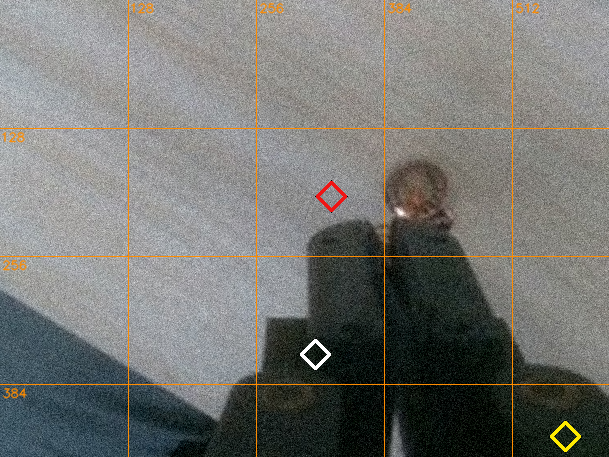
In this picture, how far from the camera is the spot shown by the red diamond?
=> 0.142 m
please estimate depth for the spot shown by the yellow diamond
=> 0.064 m
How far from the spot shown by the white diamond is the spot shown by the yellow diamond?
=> 0.027 m
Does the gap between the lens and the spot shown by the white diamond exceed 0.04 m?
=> yes
